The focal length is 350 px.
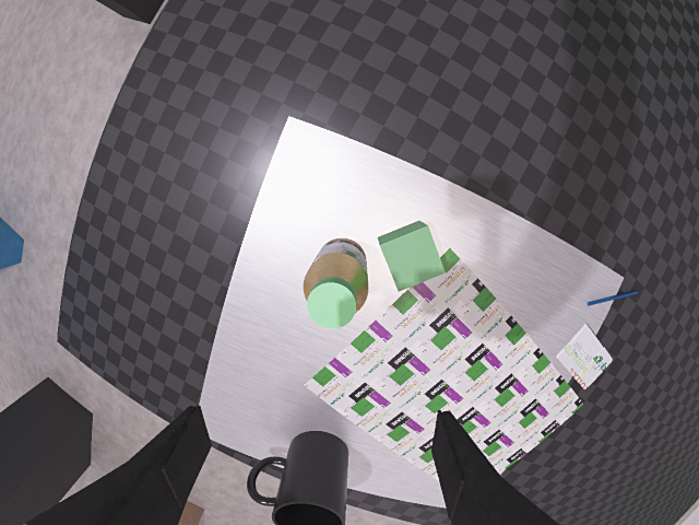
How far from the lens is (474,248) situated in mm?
319

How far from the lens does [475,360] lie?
345 mm

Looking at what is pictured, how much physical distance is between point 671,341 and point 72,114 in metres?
1.95

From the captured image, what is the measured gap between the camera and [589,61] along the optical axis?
0.27 meters

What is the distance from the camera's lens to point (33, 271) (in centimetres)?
121.6

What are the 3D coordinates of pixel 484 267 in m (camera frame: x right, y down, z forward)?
(0.133, 0.005, 0.322)

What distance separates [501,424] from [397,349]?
179mm

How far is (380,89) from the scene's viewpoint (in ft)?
0.95

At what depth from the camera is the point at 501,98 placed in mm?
286

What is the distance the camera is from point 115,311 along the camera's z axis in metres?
0.35

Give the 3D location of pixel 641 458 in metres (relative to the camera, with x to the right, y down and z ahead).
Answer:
(0.526, 0.353, 0.391)

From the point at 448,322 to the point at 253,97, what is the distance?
0.954 ft

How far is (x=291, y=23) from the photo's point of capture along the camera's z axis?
276mm

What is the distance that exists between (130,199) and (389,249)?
0.28 meters

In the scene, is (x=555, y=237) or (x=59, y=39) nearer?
(x=555, y=237)

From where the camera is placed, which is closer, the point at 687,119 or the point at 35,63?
the point at 687,119

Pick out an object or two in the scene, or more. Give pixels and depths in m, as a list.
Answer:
- block (411, 255): 0.279 m
- card (584, 357): 0.342 m
- bottle (334, 286): 0.205 m
- mug (308, 481): 0.292 m

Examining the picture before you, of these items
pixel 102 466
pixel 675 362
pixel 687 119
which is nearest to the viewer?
pixel 687 119
